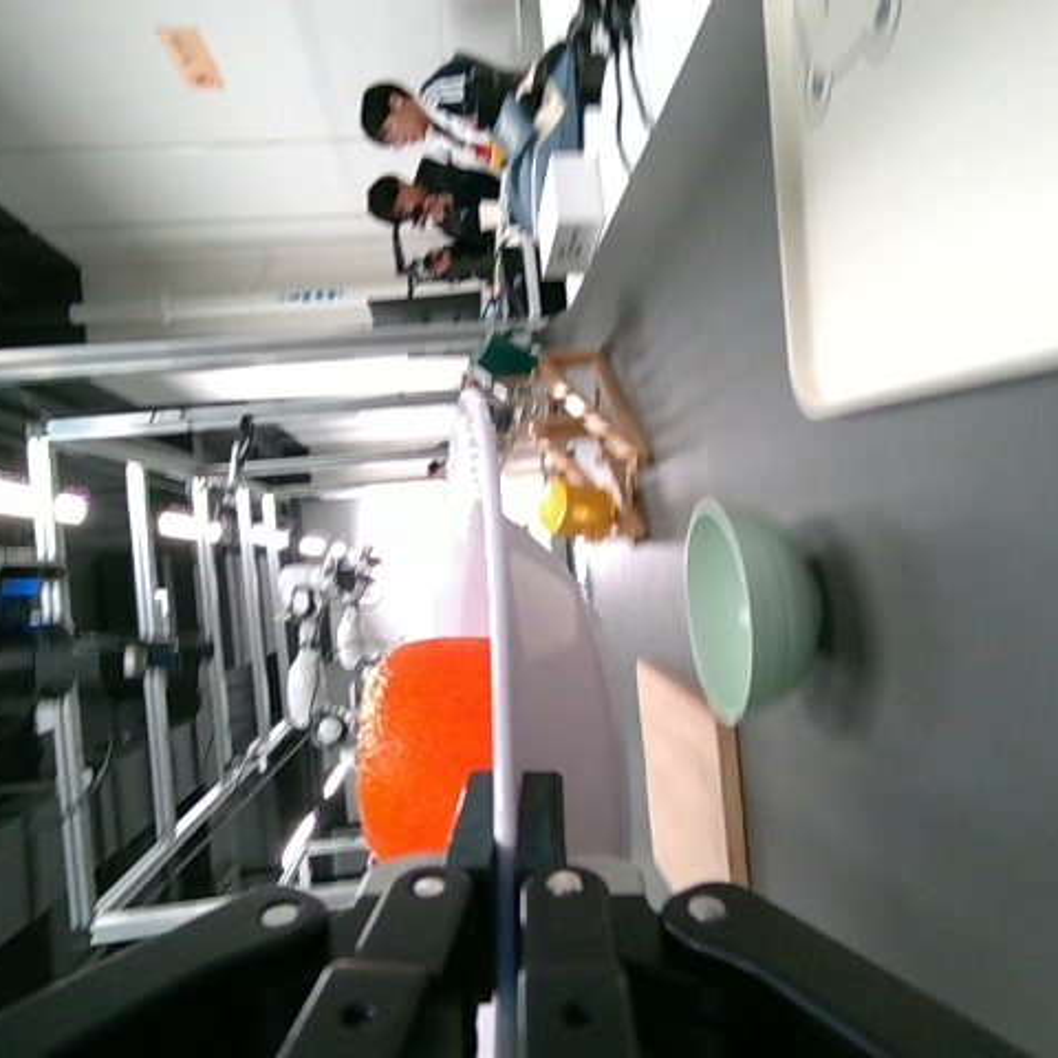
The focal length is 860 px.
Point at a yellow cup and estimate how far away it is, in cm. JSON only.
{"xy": [576, 508], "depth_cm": 97.3}
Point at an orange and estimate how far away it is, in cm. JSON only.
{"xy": [424, 710], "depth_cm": 20.5}
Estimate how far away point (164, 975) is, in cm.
9.8
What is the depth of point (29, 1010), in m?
0.094
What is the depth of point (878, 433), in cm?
41.9
